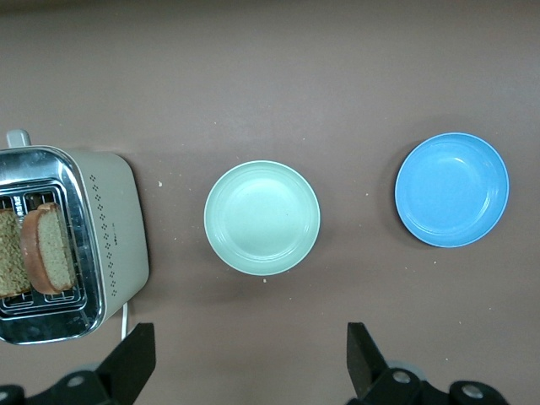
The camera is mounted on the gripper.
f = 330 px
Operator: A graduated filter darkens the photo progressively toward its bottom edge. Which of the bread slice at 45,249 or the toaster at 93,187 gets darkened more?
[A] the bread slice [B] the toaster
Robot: [A]
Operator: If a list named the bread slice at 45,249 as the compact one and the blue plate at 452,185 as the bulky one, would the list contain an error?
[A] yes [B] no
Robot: [B]
